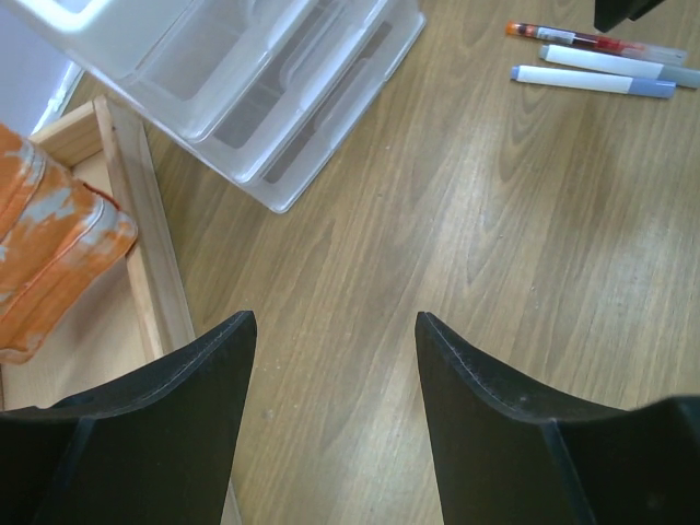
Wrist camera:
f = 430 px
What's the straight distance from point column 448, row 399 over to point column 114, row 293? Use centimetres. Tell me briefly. Measured point to point, point column 448, row 399 and point column 114, row 293 are 41.8 centimeters apart.
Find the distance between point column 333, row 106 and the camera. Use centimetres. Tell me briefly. Point column 333, row 106 sits 36.3 centimeters from the camera.
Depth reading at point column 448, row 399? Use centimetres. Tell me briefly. The distance from the camera to point column 448, row 399 is 10.0 centimeters.
